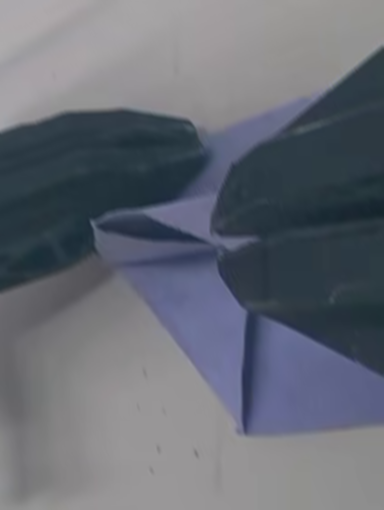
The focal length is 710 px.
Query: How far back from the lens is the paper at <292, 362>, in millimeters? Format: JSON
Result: {"value_mm": 134}
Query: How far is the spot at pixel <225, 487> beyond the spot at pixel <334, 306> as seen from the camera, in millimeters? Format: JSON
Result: {"value_mm": 68}
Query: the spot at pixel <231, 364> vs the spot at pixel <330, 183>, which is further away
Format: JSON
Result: {"value": "spot at pixel <231, 364>"}
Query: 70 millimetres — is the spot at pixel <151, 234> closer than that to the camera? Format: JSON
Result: {"value": false}
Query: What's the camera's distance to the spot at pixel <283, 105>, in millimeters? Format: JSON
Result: {"value_mm": 160}
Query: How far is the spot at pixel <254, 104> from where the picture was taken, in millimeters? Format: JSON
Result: {"value_mm": 170}
